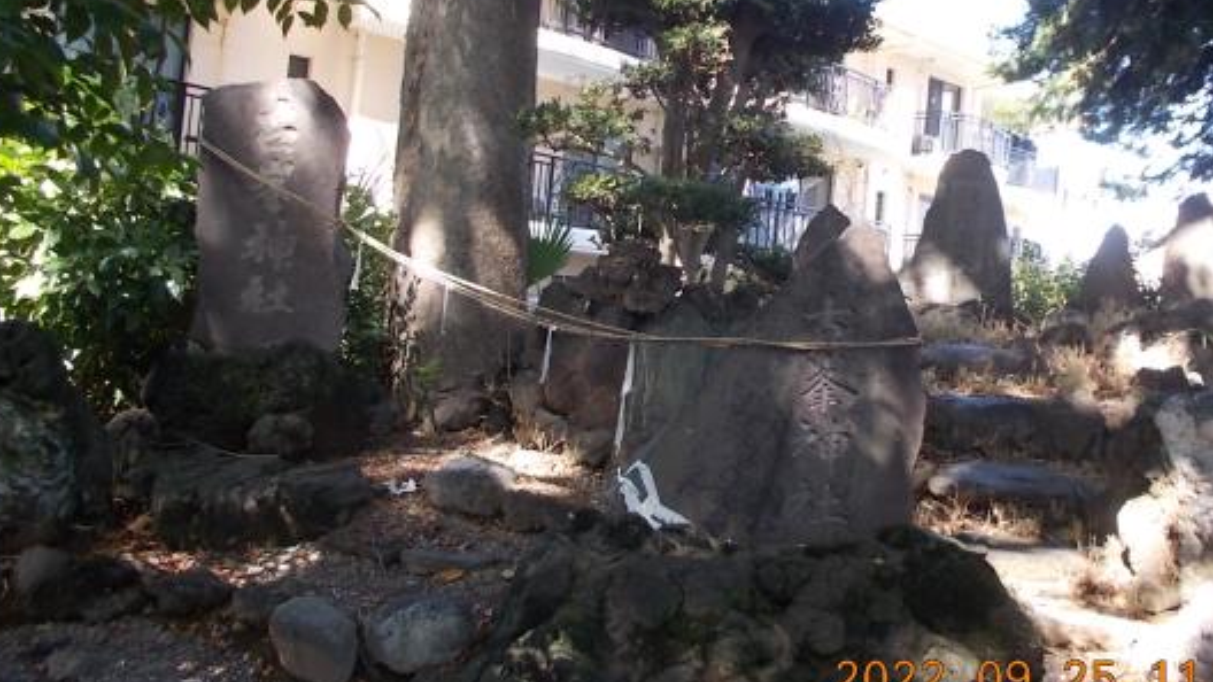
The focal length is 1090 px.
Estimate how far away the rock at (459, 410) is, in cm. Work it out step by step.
Opposite edges: (429, 412), (485, 412)
Physical size ≈ 32.6 cm
Size in the image = 485 - 429 = 56 px
Depth = focal length × physical size / size in the image = 1090 × 32.6 / 56 = 634.5 cm
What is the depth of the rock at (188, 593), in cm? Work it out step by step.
Opposite edges: (146, 596), (232, 589)
Physical size ≈ 31.4 cm
Size in the image = √((232 - 146)² + (596 - 589)²) = 86 px
Depth = focal length × physical size / size in the image = 1090 × 31.4 / 86 = 398.0 cm
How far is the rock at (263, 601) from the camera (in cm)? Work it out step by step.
Opposite edges: (232, 594), (295, 594)
Physical size ≈ 22.4 cm
Size in the image = 295 - 232 = 63 px
Depth = focal length × physical size / size in the image = 1090 × 22.4 / 63 = 387.6 cm
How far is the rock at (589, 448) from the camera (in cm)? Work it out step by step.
Opposite edges: (565, 448), (614, 448)
Physical size ≈ 25.7 cm
Size in the image = 614 - 565 = 49 px
Depth = focal length × physical size / size in the image = 1090 × 25.7 / 49 = 571.7 cm
